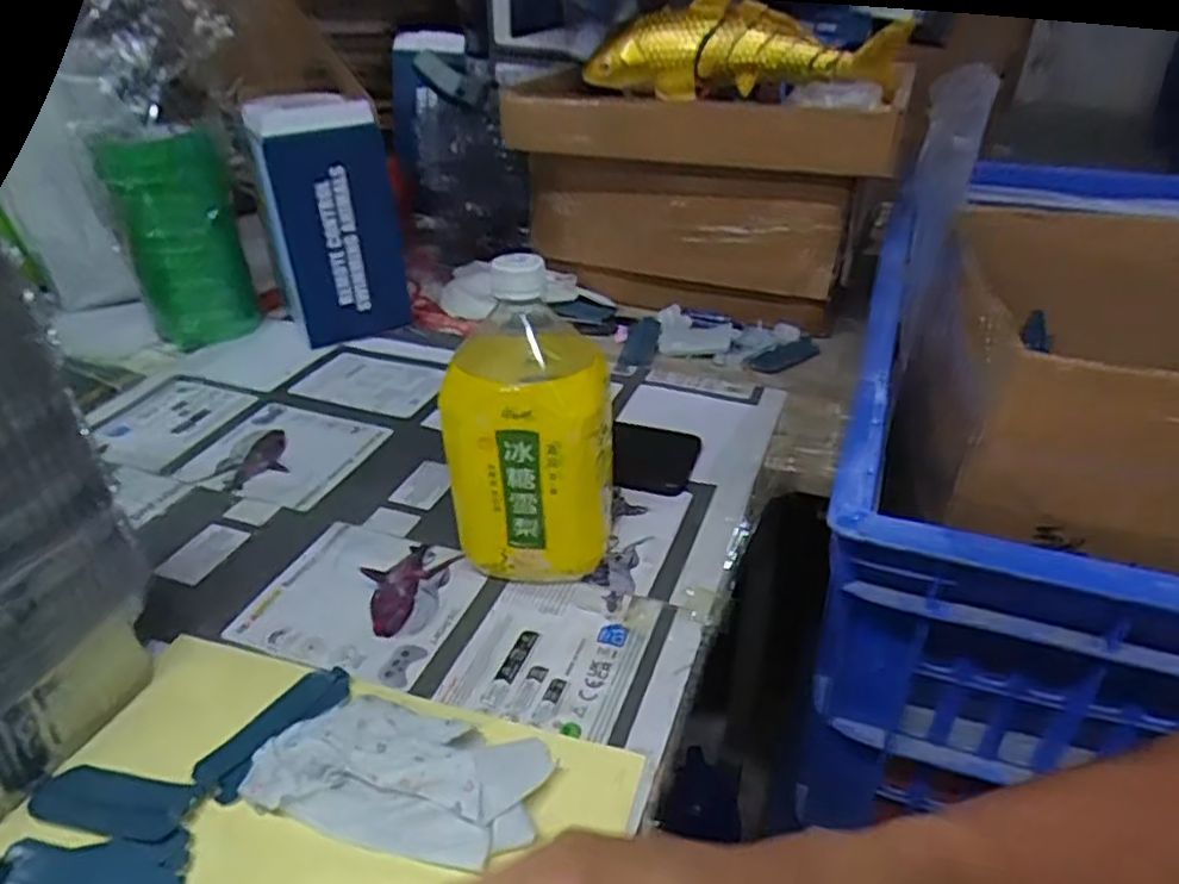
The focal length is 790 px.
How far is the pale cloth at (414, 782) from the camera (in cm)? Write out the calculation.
Edges: (252, 754), (537, 828)
Physical size ≈ 14.0 cm
Apparent size = √((537 - 252)² + (828 - 754)²) = 294 px
Depth = focal length · physical size / apparent size = 790 · 14.0 / 294 = 37.6 cm
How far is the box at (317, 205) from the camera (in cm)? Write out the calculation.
Edges: (307, 93), (359, 338)
Physical size ≈ 25.0 cm
Apparent size = √((359 - 307)² + (338 - 93)²) = 250 px
Depth = focal length · physical size / apparent size = 790 · 25.0 / 250 = 79.0 cm
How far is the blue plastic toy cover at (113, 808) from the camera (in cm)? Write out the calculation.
Edges: (35, 789), (185, 818)
Physical size ≈ 7.2 cm
Apparent size = √((185 - 35)² + (818 - 789)²) = 153 px
Depth = focal length · physical size / apparent size = 790 · 7.2 / 153 = 37.2 cm
